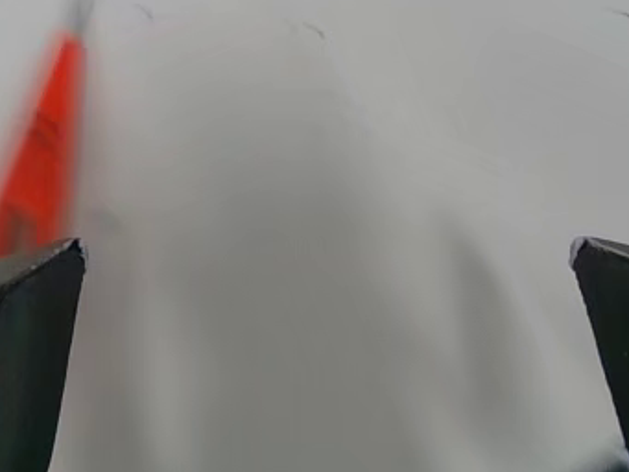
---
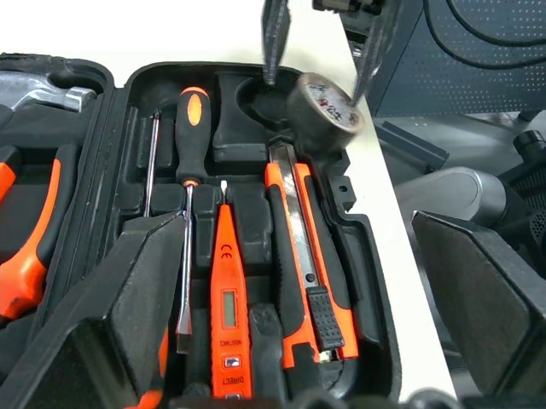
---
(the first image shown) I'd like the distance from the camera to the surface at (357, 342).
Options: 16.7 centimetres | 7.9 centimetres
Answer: 16.7 centimetres
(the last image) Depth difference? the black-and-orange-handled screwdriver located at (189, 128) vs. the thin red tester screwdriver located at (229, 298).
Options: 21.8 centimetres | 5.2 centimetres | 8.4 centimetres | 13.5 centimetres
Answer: 5.2 centimetres
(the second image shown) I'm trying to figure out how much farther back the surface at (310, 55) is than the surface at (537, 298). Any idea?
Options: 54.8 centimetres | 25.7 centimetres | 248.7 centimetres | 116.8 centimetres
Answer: 25.7 centimetres
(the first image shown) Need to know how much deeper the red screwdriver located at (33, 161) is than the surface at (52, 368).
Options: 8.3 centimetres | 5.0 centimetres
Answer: 8.3 centimetres
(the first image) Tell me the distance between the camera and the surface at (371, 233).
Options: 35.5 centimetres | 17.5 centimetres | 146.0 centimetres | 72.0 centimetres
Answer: 17.5 centimetres
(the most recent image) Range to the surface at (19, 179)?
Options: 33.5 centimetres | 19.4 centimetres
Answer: 19.4 centimetres
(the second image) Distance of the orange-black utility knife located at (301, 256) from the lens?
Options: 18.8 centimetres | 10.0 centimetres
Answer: 18.8 centimetres
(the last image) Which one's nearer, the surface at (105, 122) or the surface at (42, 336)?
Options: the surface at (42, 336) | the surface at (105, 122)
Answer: the surface at (42, 336)
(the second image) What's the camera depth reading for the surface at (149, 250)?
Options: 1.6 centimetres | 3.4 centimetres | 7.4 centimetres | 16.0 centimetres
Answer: 7.4 centimetres
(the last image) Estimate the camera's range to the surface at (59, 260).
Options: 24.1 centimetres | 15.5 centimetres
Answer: 15.5 centimetres
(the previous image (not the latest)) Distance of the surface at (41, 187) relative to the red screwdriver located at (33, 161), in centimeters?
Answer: 0.7 centimetres
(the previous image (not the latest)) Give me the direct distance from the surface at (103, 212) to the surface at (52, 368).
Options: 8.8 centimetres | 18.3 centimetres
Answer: 8.8 centimetres
